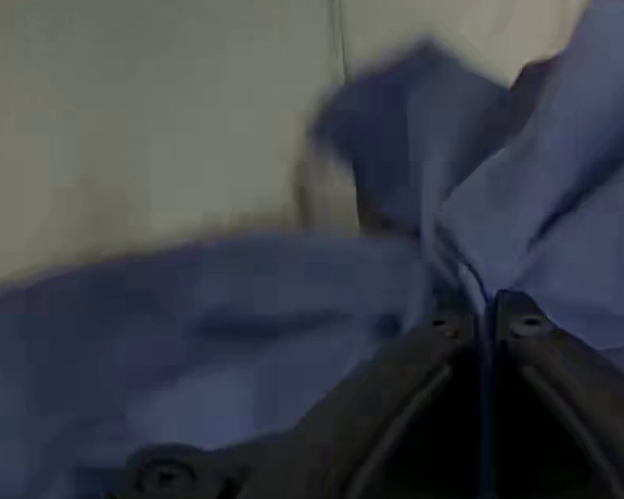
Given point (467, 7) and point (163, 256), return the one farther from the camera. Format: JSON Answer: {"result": "point (467, 7)"}
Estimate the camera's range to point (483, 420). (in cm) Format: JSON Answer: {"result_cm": 10.1}
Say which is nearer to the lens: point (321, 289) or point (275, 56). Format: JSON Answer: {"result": "point (321, 289)"}
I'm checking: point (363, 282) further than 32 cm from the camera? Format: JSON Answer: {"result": false}
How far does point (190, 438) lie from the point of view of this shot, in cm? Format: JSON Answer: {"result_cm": 24.8}
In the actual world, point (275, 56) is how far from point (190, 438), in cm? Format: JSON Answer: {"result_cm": 28.6}
